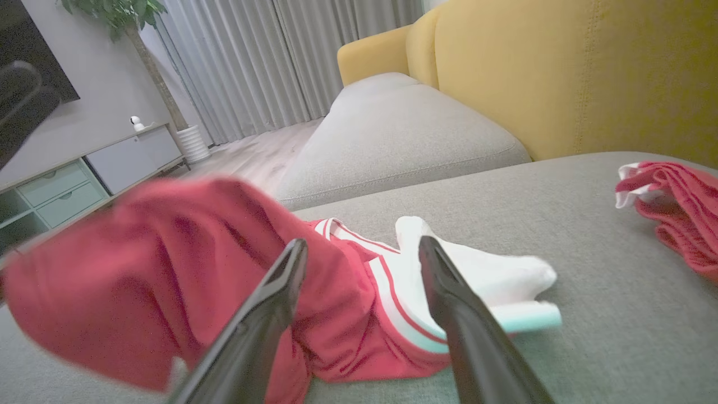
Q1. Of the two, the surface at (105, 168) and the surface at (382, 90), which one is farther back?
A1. The surface at (105, 168)

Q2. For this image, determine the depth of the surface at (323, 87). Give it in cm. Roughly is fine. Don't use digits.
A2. Three hundred thirty-eight centimetres

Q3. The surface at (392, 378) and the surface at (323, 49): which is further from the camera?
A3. The surface at (323, 49)

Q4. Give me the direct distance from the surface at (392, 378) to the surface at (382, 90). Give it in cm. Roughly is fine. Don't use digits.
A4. One hundred forty-eight centimetres

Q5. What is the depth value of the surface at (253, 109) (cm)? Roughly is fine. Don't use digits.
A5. Three hundred fifty-four centimetres

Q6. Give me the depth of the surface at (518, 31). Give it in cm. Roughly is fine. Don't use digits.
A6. Fifty-three centimetres

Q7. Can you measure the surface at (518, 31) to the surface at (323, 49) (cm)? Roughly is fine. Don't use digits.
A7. Three hundred twenty-one centimetres

